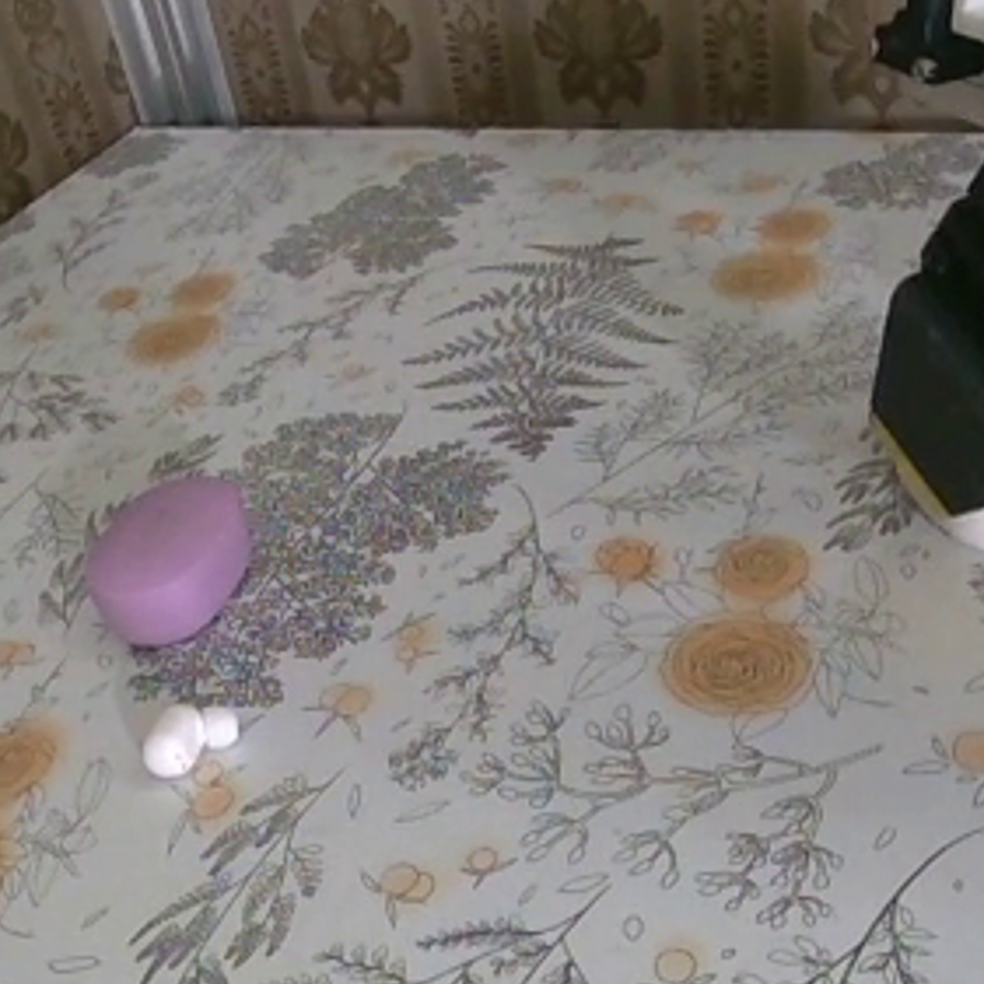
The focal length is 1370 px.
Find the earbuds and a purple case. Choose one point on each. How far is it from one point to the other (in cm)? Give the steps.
Earbuds: at (183, 737), depth ~ 36.9 cm
Purple case: at (169, 555), depth ~ 40.4 cm
Offset in the image plane ~ 5.3 cm
Depth offset = 40.4 - 36.9 = 3.5 cm
Total distance = sqrt(offset in the image plane**2 + depth offset**2) = sqrt(5.3**2 + 3.5**2) = 6.4 cm
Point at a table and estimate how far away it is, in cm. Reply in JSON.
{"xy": [772, 971], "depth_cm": 29.0}
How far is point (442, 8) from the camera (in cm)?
70.9
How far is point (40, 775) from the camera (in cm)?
37.8
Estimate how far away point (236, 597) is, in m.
0.423
